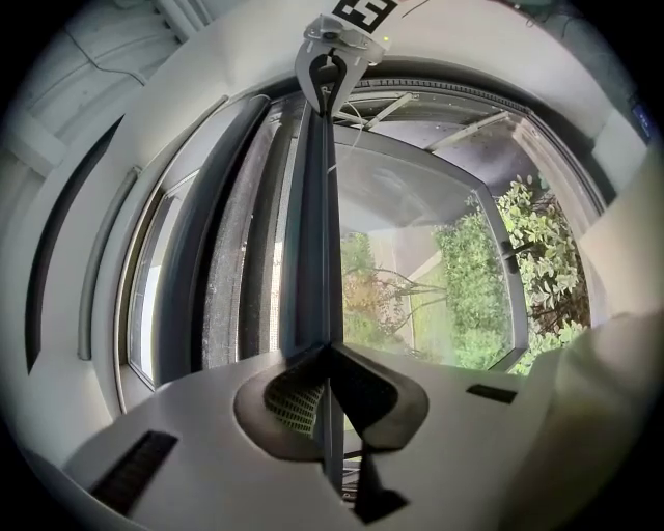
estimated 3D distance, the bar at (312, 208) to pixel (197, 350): 173 millimetres
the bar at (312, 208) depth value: 136 millimetres
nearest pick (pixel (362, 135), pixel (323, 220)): Pixel (323, 220)
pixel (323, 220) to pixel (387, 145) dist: 422 millimetres
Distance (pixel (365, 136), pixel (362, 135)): 9 millimetres
